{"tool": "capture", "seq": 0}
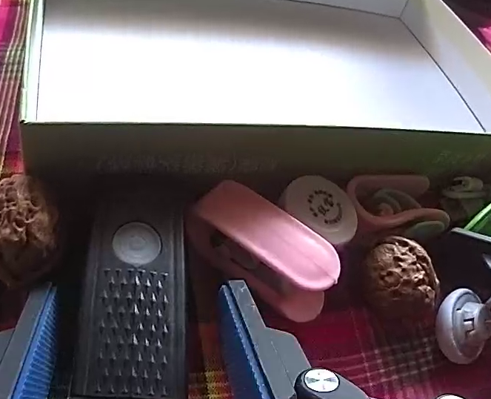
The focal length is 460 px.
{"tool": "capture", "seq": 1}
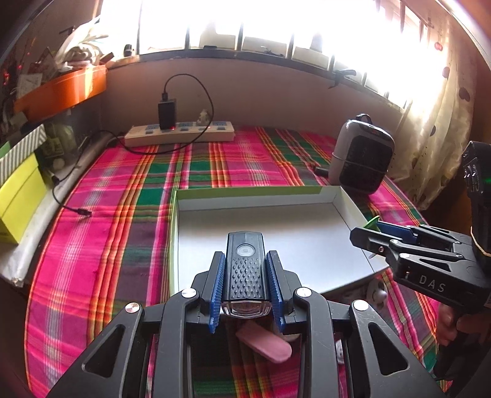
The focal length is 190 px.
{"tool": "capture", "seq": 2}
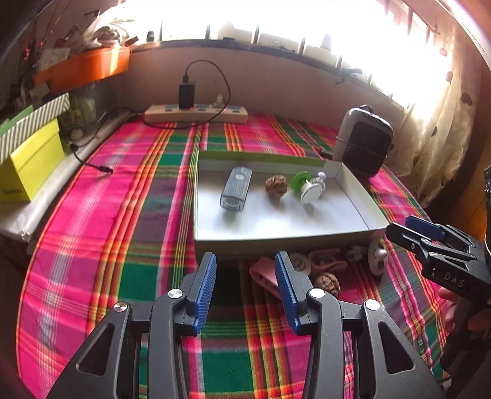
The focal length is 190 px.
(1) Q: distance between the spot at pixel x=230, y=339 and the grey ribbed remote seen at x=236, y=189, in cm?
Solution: ~15.0 centimetres
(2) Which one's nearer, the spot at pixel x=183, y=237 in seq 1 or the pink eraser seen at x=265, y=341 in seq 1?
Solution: the pink eraser seen at x=265, y=341 in seq 1
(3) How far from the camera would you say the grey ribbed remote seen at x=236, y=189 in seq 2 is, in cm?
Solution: ~20.9 centimetres
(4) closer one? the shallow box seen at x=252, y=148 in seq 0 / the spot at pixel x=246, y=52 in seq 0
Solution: the shallow box seen at x=252, y=148 in seq 0
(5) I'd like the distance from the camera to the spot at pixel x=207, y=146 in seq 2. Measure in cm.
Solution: ~31.5 centimetres
